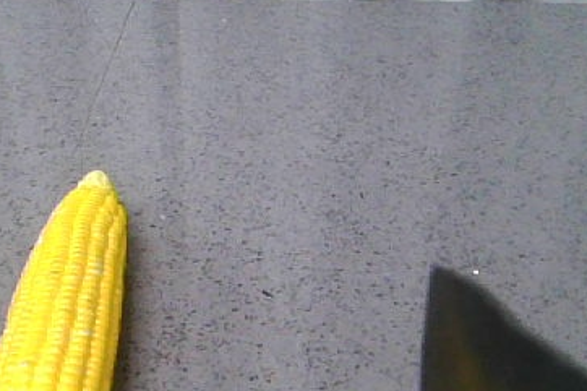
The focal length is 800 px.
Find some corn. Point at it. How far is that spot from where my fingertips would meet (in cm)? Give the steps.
Where the fingertips would meet: at (208, 359), depth ≈ 11.7 cm
Corn: at (47, 390), depth ≈ 28.9 cm
Forward = object depth - fingertip depth = 28.9 - 11.7 = 17.2 cm
Right of the fingertips ≈ -5.3 cm
Down from the fingertips ≈ 5.8 cm
Distance = √(forward² + right² + down²) = √(17.2² + (-5.3)² + 5.8²) = 18.9 cm
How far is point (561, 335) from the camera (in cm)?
36.8
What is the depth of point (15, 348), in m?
0.309
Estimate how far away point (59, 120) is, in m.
0.536
